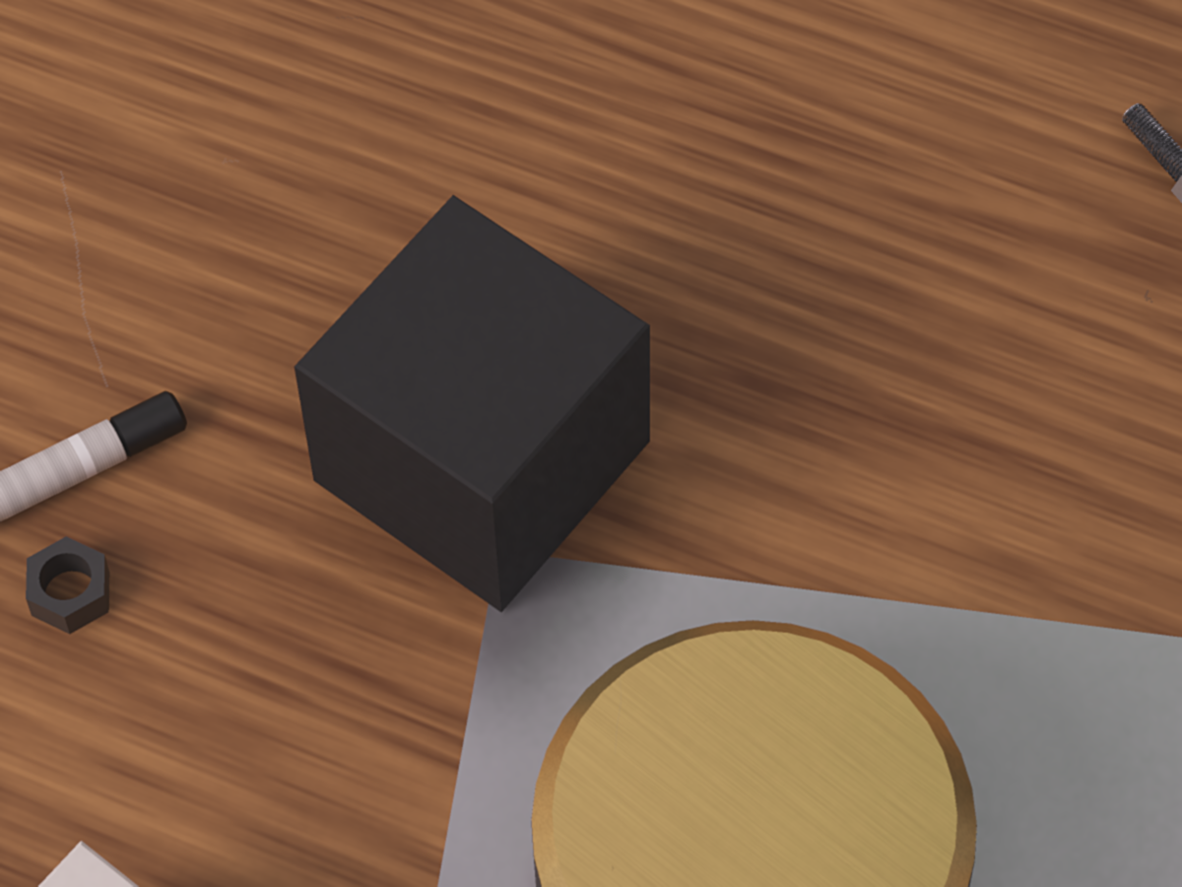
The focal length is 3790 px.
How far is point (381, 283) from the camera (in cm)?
75.9
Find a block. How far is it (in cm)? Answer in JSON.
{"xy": [477, 401], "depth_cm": 74.6}
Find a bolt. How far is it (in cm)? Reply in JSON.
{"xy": [1156, 142], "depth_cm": 82.6}
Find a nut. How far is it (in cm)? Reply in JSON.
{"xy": [61, 563], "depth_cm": 78.4}
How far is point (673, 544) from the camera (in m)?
0.788
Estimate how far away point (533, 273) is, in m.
0.760
